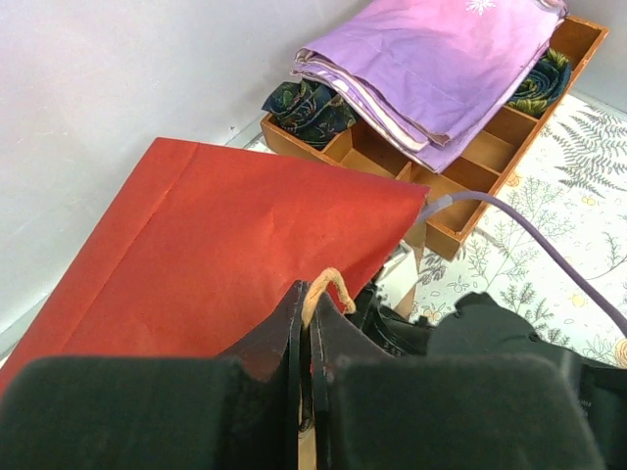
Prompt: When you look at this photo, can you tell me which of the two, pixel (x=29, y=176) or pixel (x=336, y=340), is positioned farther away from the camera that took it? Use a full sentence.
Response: Of pixel (x=29, y=176) and pixel (x=336, y=340), the more distant from the viewpoint is pixel (x=29, y=176).

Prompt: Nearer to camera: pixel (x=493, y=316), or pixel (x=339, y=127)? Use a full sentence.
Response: Of pixel (x=493, y=316) and pixel (x=339, y=127), nearest the camera position is pixel (x=493, y=316).

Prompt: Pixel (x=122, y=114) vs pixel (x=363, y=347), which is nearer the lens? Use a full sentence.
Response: Of pixel (x=122, y=114) and pixel (x=363, y=347), the camera is closer to pixel (x=363, y=347).

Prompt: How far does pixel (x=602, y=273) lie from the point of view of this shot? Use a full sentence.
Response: Looking through the camera, pixel (x=602, y=273) is about 37.1 centimetres away.

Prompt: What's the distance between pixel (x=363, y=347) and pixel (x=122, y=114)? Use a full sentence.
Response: In the real scene, pixel (x=363, y=347) and pixel (x=122, y=114) are separated by 38.6 centimetres, point to point.

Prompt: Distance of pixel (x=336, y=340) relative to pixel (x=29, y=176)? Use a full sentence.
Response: The vector from pixel (x=29, y=176) to pixel (x=336, y=340) has a length of 38.1 centimetres.

